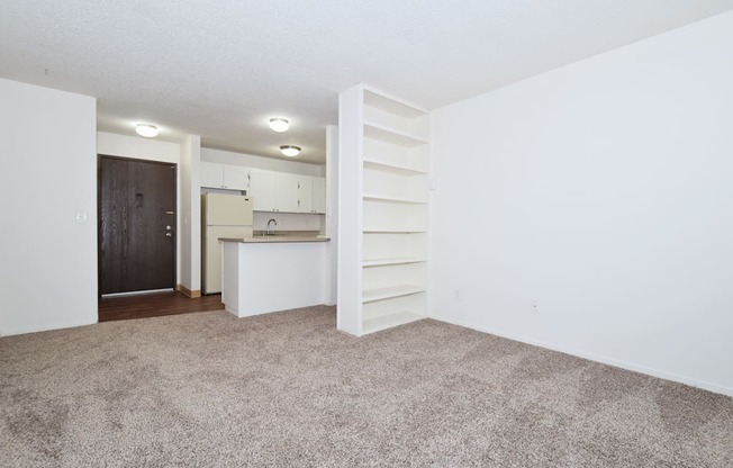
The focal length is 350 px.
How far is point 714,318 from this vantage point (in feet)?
7.72

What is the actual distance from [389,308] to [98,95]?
4.08 metres

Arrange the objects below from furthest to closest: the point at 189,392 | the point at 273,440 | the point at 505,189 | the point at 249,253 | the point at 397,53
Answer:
the point at 249,253, the point at 505,189, the point at 397,53, the point at 189,392, the point at 273,440

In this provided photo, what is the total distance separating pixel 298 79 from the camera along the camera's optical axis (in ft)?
11.1

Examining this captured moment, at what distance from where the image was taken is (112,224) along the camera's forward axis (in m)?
5.46

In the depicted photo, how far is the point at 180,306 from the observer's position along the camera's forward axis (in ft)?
15.8

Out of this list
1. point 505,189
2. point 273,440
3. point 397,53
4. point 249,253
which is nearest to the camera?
point 273,440

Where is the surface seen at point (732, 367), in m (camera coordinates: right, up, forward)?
(2.42, -0.88, 2.29)

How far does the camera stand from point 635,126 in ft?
8.81

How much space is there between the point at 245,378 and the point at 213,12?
2528mm

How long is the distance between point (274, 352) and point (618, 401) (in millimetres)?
2521

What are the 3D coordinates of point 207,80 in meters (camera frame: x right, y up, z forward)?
(-1.56, 1.51, 3.40)

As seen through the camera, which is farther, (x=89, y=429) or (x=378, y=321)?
(x=378, y=321)

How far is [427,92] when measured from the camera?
3.69m

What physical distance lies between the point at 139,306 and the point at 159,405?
10.8 feet

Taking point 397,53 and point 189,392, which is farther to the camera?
point 397,53

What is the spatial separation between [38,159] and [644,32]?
18.2 feet

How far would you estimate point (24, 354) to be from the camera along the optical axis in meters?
2.89

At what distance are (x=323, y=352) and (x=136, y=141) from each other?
492 centimetres

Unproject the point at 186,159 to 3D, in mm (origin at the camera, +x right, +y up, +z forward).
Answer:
(-2974, 1232, 5699)

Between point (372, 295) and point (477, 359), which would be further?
point (372, 295)

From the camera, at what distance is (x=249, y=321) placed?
4008 mm

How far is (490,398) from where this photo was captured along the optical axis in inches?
86.2
